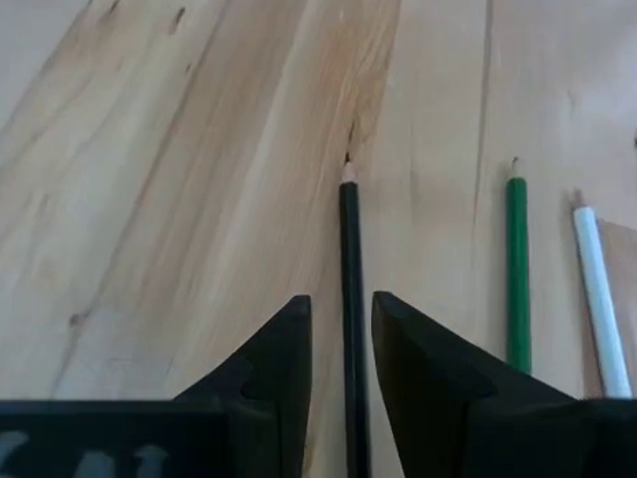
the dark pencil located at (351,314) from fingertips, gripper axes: right 0.7 cm, down 1.8 cm and forward 3.0 cm
